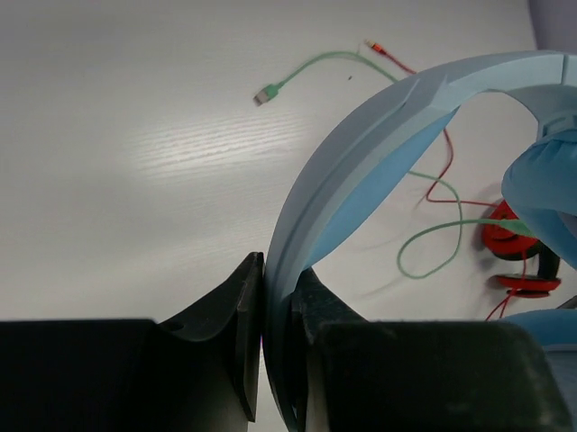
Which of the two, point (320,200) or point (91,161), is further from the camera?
point (91,161)
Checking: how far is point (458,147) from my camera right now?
approximately 568 mm
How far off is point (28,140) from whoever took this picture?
approximately 317 mm
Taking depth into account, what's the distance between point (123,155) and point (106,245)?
approximately 91 mm
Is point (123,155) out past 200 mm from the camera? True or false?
true
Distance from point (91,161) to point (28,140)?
approximately 53 mm
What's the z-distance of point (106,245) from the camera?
approximately 341 mm
